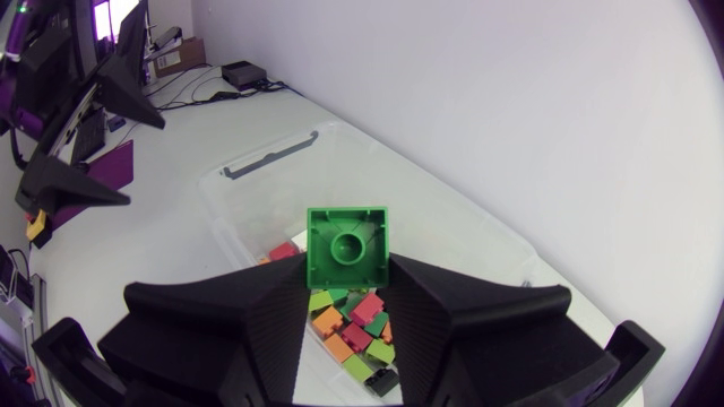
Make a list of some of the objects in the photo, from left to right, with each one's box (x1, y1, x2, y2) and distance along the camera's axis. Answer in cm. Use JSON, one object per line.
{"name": "cardboard box", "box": [153, 37, 206, 78], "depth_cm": 154.4}
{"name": "clear plastic bin", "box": [199, 122, 538, 405], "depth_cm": 28.5}
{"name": "red toy block", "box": [269, 242, 298, 261], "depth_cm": 33.3}
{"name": "orange toy block", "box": [312, 306, 343, 338], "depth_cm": 26.7}
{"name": "orange toy block", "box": [324, 334, 354, 363], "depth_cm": 24.6}
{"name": "red toy block", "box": [341, 322, 373, 353], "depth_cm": 25.4}
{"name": "red toy block", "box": [350, 293, 383, 326], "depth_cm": 26.5}

